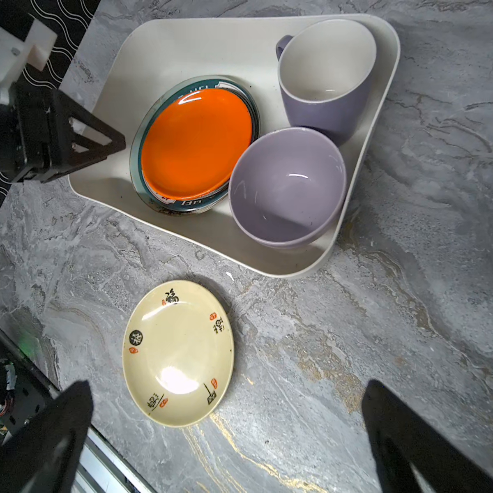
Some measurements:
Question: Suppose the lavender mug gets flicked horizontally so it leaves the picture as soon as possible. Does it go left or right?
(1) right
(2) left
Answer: 1

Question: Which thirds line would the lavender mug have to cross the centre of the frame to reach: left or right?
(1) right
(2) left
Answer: 2

